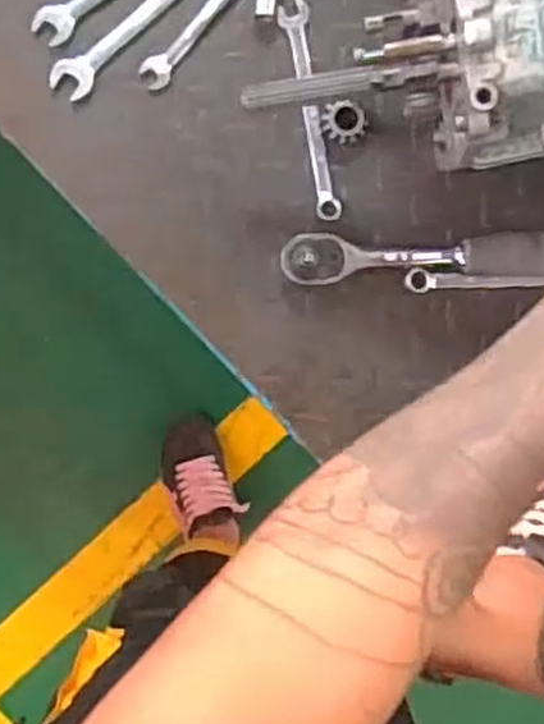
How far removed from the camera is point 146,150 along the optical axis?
695 mm

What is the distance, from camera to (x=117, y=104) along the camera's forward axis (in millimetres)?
687

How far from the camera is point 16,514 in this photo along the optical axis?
1.478m

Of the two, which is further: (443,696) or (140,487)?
(140,487)

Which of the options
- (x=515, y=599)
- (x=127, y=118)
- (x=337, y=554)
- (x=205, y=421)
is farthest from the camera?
(x=205, y=421)

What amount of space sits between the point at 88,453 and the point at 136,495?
0.107 metres

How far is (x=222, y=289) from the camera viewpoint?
2.302ft

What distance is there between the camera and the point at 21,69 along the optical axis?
0.674 meters

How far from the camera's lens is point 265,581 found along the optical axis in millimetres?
308

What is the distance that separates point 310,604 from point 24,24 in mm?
544

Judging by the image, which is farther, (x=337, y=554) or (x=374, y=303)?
(x=374, y=303)

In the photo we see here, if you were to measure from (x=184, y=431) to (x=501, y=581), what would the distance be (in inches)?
31.59

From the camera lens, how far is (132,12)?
0.680 m

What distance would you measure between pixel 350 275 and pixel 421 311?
2.49 inches

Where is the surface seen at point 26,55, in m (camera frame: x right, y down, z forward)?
(-0.190, -0.237, 0.674)

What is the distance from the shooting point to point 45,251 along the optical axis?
1.477 metres

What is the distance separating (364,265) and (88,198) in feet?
0.726

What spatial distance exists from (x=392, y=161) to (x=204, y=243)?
16.3 cm

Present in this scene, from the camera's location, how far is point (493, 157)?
1.986 ft

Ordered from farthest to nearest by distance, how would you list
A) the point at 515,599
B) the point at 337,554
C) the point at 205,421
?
the point at 205,421 → the point at 515,599 → the point at 337,554

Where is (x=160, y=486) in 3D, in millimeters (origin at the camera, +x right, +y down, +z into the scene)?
(-172, 191, 1387)

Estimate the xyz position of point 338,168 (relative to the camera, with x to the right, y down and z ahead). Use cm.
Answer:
(5.2, -15.4, 70.4)

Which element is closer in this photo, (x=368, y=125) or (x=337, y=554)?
(x=337, y=554)
